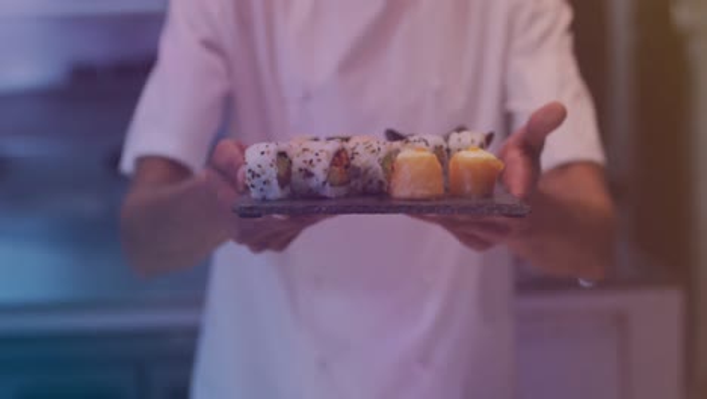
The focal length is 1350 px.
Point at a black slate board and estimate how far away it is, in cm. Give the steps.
Pixel: (384, 207)
Opposite edges: (233, 207), (529, 207)
Size in pixels = 529 − 233 = 296 px
Real size ≈ 22.0 cm
Depth = focal length × real size ÷ size in pixels = 1350 × 22.0 ÷ 296 = 100.3 cm
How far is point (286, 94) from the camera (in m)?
1.26
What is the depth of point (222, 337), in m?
1.33
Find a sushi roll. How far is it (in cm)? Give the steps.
Pixel: (319, 168)
Opposite edges: (289, 151), (348, 185)
Size in pixels = √((348 − 289)² + (185 − 151)²) = 68 px
Real size ≈ 5.2 cm
Depth = focal length × real size ÷ size in pixels = 1350 × 5.2 ÷ 68 = 103.2 cm
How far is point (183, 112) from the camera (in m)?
1.26
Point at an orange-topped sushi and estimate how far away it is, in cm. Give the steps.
Pixel: (473, 173)
Opposite edges: (449, 183), (502, 162)
Size in pixels = √((502 − 449)² + (183 − 162)²) = 57 px
Real size ≈ 4.4 cm
Depth = focal length × real size ÷ size in pixels = 1350 × 4.4 ÷ 57 = 104.2 cm
